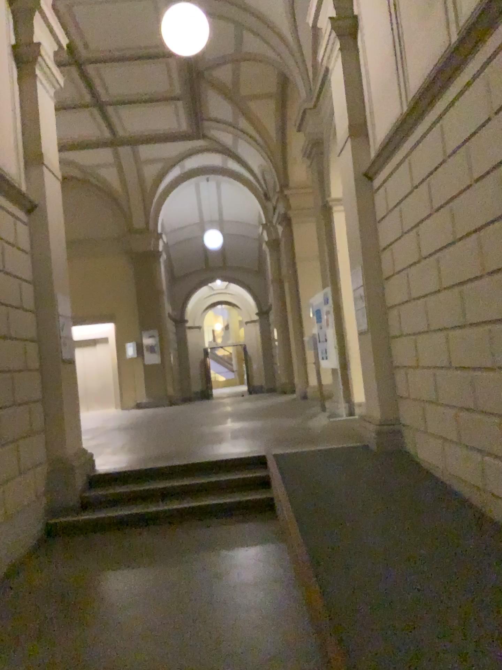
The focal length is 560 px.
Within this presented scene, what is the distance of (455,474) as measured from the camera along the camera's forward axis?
4.07 m

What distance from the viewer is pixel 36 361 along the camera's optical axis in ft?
16.3

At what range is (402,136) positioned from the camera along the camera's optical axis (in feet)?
15.1

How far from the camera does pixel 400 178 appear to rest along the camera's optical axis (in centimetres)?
477

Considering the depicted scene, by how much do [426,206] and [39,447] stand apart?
3748 millimetres

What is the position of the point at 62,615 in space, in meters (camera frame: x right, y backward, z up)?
(-1.06, -3.18, -1.63)

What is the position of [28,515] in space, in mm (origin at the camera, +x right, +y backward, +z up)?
(-1752, -4426, -1488)

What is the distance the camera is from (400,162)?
4734 millimetres

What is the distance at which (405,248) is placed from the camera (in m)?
4.80

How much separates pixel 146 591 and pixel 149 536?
1.09m

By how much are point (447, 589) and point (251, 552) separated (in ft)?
4.98

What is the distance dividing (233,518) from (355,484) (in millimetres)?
1102

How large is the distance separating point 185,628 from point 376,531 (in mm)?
1271

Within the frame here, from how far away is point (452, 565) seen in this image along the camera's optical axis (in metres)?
2.90

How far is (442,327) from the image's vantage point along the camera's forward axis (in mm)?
4176

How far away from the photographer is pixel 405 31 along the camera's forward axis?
14.4 ft

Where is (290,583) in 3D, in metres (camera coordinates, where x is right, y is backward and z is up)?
(0.23, -3.25, -1.49)

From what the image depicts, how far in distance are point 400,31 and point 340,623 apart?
4.28 metres
